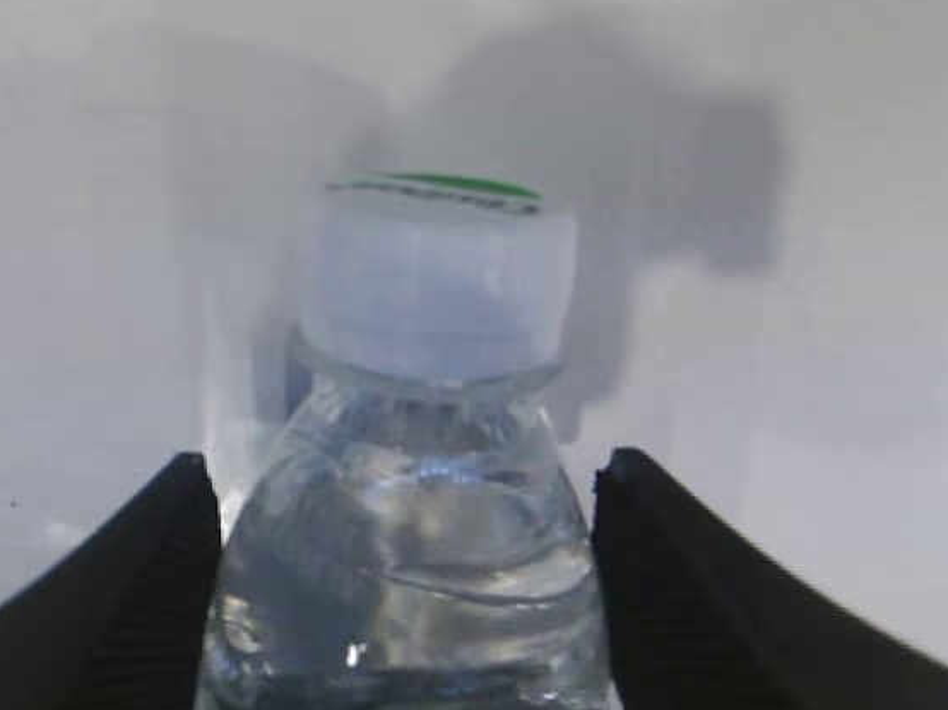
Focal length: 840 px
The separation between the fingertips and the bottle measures 2.7 cm.
